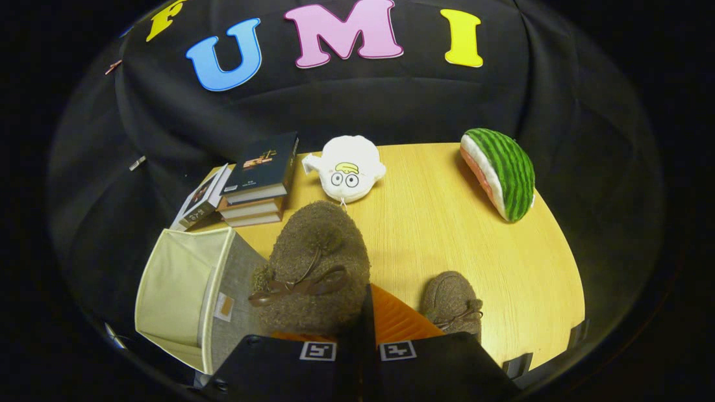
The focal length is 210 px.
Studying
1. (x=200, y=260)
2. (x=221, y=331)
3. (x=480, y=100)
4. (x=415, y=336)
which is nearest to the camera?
(x=415, y=336)

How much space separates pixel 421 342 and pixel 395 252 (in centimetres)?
33.6

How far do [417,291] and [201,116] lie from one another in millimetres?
974

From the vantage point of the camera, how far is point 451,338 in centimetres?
6.0

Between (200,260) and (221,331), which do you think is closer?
(221,331)

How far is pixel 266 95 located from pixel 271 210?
490 millimetres

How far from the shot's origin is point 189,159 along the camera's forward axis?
0.76 meters

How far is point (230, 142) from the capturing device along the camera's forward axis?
73.1 cm

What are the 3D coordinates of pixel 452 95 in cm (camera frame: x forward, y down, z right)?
(63.4, -44.1, 34.6)

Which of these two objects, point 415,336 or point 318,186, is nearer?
point 415,336

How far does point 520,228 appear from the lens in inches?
14.37

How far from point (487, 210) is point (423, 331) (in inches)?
17.37

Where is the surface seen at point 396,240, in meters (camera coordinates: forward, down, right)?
(0.408, 0.089, 0.077)

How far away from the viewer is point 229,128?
0.69 meters

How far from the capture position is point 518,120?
68.3 cm

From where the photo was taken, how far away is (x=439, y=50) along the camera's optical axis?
0.50 m

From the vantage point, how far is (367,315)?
0.322ft
